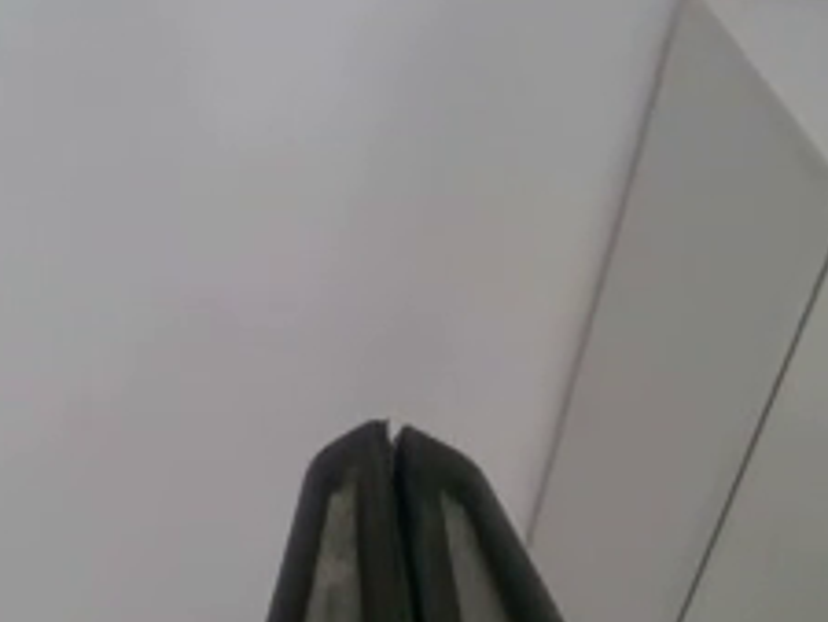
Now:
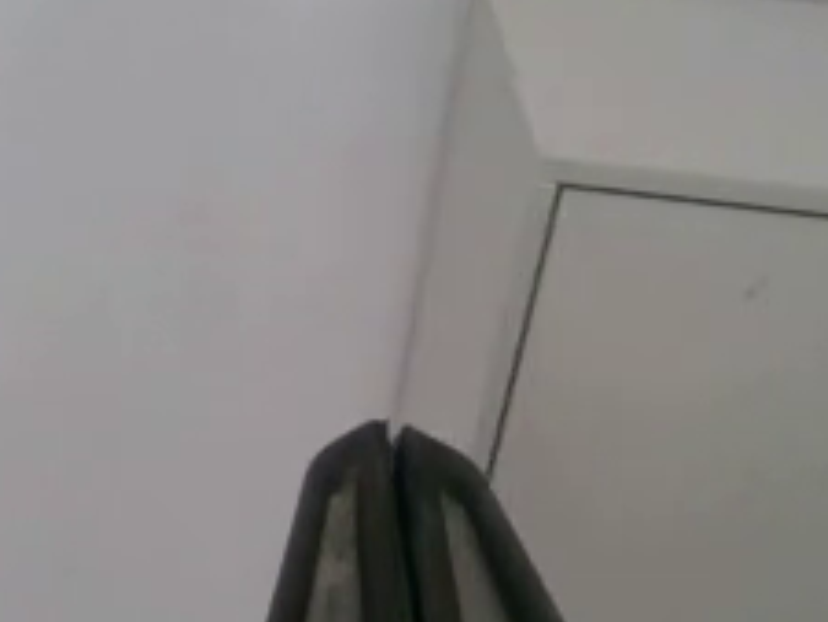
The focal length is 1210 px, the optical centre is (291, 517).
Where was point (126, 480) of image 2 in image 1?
[288, 481]
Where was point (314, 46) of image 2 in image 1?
[513, 57]
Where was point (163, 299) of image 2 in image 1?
[341, 304]
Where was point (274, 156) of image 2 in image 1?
[463, 165]
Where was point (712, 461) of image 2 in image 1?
out of view
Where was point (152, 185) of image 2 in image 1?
[340, 193]
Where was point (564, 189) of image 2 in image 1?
out of view
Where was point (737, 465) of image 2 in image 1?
out of view
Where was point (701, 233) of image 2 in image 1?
out of view
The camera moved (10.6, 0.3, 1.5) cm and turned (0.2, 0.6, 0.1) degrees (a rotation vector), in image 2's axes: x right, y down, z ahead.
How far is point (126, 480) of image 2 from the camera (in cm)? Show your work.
In image 1: (288, 481)
Lens distortion: small
With the camera's turn undone = (288, 481) rotated by (-0.2, -0.6, -0.1) degrees = (275, 485)
Shift in x = 275 − 126 = 149 px
Pixels from centre = 275 − 291 = -16 px
Depth = (focal length × move right − pixels from centre × move ahead) ÷ shift = (1210 × 10.6 − (-16) × 1.5) ÷ 149 = (12826 − (-24)) ÷ 149 = 12850 ÷ 149 = 86.2 cm
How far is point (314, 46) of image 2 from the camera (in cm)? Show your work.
In image 1: (513, 57)
Lens distortion: small
With the camera's turn undone = (513, 57) rotated by (-0.2, -0.6, -0.1) degrees = (499, 62)
Shift in x = 499 − 314 = 185 px
Pixels from centre = 499 − 291 = 208 px
Depth = (focal length × move right − pixels from centre × move ahead) ÷ shift = (1210 × 10.6 − 208 × 1.5) ÷ 185 = (12826 − 312) ÷ 185 = 12514 ÷ 185 = 67.6 cm
